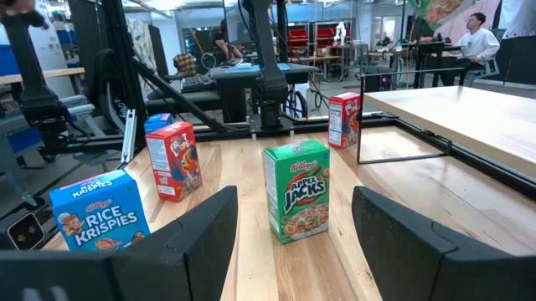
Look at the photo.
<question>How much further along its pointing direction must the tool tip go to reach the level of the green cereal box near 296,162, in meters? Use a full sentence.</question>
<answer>The forward offset of the green cereal box near 296,162 from the gripper's fingertips along the tool axis is 0.197 meters.</answer>
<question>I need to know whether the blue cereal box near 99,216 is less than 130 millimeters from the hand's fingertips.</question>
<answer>No.</answer>
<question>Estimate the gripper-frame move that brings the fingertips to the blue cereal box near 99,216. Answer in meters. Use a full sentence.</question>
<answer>The gripper should go 0.182 meters to the left, 0.098 meters down and 0.132 meters forward.</answer>
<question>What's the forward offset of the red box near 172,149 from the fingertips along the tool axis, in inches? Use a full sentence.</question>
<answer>Projected onto the approach axis, the distance from the fingertips to the red box near 172,149 comes to 12.5 inches.</answer>
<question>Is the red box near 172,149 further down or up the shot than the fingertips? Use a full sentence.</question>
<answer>The red box near 172,149 is further up in the shot.</answer>
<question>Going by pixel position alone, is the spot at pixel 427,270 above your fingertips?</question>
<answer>No.</answer>
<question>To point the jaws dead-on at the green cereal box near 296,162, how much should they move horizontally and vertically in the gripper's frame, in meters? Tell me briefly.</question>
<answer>Move 0.018 meters to the right and 0.066 meters down.</answer>
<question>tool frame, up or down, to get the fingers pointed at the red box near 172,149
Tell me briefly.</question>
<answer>You'd move down.</answer>
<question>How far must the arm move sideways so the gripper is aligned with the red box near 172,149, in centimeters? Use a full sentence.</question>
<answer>The lateral shift required before the jaws line up with the red box near 172,149 is 17.3 centimeters to the left.</answer>
